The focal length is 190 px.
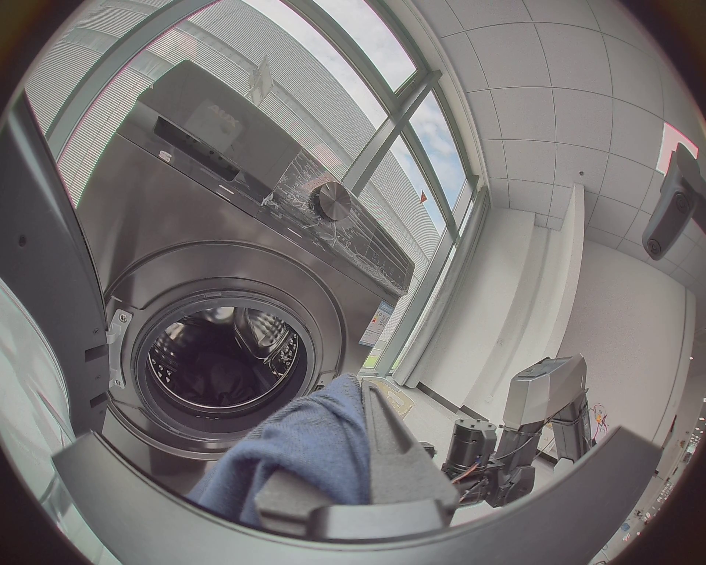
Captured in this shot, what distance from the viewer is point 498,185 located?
1985 mm

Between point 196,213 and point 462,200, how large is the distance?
275.8cm

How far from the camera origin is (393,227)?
1.565m

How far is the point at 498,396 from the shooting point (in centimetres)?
180.1

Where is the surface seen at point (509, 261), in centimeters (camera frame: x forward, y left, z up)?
(212.9, -210.7, 27.3)

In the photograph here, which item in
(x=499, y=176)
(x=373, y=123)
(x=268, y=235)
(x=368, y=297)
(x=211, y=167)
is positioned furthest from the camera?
(x=499, y=176)

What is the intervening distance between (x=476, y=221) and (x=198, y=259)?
9.460 ft

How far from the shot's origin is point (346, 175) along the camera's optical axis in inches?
43.31

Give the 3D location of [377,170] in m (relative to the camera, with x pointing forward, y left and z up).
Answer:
(1.237, -0.175, 0.789)

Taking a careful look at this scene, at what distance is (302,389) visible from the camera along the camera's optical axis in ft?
1.177

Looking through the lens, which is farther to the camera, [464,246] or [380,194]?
[464,246]

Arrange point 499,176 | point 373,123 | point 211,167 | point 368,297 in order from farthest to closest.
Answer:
point 499,176
point 373,123
point 368,297
point 211,167

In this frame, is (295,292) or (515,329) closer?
(295,292)

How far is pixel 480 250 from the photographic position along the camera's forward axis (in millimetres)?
2388

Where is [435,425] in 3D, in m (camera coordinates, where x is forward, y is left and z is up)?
(1.431, -0.766, -1.333)

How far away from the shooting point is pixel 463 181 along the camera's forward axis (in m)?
2.129

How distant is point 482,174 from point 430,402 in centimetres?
298.1

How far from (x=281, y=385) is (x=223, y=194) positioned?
1.330 feet

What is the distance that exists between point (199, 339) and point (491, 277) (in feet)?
9.519

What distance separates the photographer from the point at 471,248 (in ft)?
7.655

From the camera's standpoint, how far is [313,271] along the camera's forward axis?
0.297m

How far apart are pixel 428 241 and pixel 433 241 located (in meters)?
0.127
